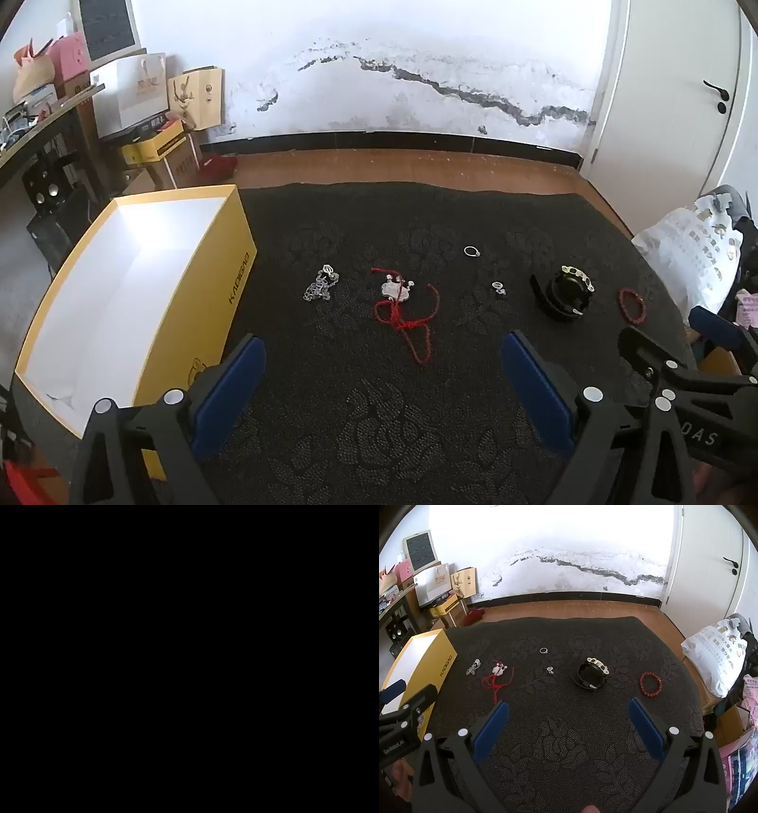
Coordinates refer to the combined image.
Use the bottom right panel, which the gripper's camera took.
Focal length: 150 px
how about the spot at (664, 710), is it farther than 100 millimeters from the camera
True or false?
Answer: True
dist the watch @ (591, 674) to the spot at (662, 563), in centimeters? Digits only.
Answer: 173.0
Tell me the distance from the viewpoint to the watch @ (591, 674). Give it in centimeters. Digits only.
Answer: 29.3
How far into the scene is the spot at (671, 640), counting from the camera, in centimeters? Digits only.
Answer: 110.3
